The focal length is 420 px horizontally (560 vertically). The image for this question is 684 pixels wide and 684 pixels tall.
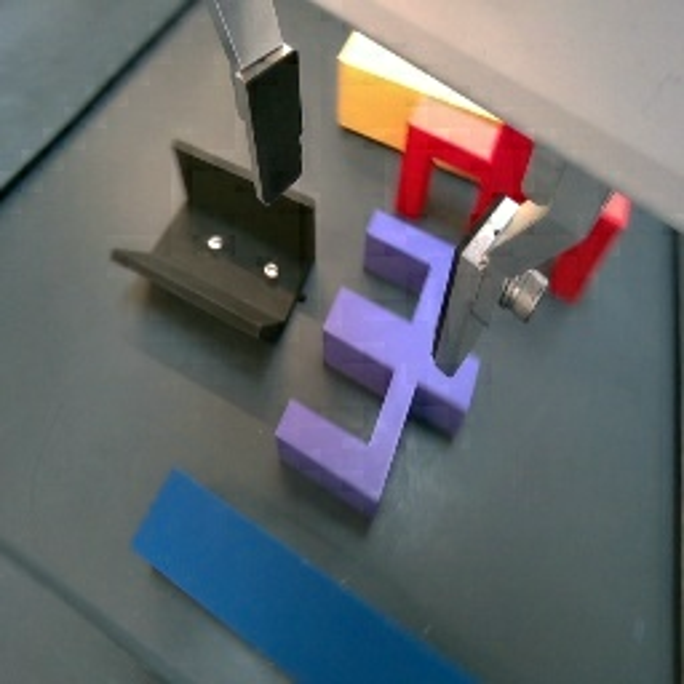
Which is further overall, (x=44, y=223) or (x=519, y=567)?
(x=44, y=223)

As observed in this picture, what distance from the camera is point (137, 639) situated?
0.229m

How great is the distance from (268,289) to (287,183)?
150 mm

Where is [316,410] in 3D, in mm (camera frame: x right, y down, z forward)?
(-12, 35, 287)

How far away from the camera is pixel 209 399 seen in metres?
0.289

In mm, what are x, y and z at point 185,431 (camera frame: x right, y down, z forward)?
(-100, 45, 279)

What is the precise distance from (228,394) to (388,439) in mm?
116

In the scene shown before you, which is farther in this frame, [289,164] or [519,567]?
[519,567]

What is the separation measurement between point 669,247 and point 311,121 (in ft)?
1.087

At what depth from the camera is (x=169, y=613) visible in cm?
23.5

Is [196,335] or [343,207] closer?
[196,335]

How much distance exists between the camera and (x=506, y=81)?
66 mm

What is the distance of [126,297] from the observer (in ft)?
1.054

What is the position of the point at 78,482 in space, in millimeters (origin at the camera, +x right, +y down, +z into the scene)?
(-163, 67, 263)

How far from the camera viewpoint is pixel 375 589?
242mm

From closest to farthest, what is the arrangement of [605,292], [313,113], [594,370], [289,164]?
1. [289,164]
2. [594,370]
3. [605,292]
4. [313,113]

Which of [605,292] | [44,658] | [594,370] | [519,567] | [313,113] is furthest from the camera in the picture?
[313,113]

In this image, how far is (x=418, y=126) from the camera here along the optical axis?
30.8cm

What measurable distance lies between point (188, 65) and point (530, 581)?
0.473 meters

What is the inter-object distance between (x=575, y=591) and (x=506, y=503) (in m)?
0.051

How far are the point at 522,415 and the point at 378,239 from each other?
5.49 inches

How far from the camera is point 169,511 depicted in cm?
22.1

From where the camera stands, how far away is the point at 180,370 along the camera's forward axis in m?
0.297
